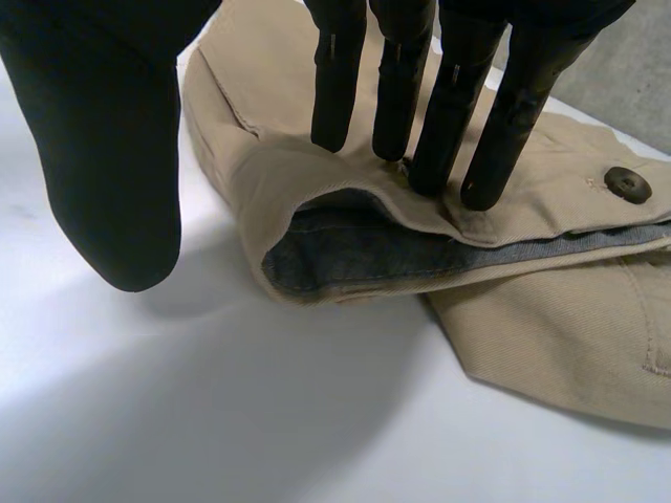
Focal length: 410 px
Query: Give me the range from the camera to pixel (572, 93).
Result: In camera coordinates, pixel (572, 93) has a depth of 62.9 cm.
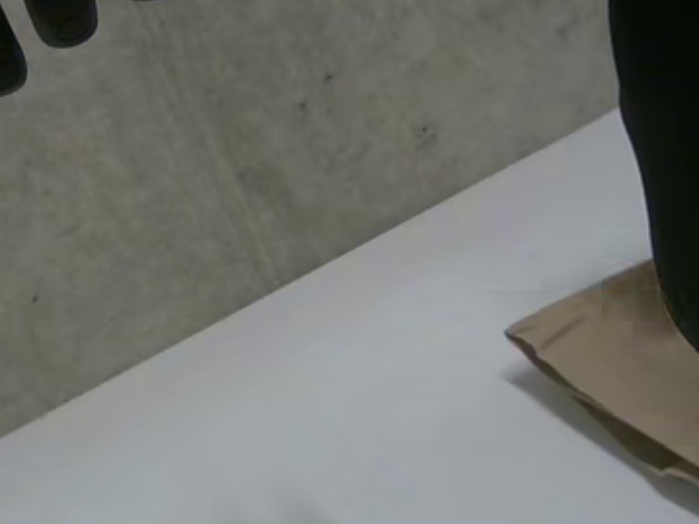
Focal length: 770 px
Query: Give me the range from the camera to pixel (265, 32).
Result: In camera coordinates, pixel (265, 32) has a depth of 72.3 cm.
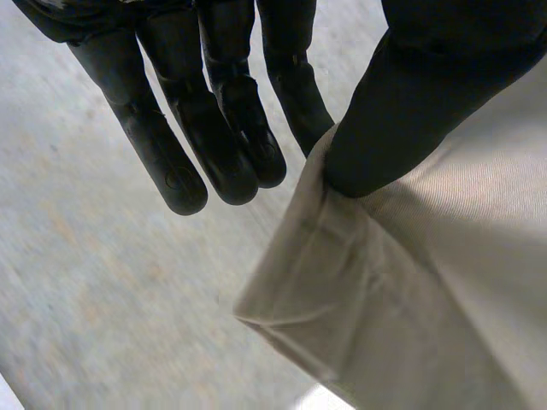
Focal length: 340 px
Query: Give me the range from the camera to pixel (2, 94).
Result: In camera coordinates, pixel (2, 94) has a depth of 68.6 cm.
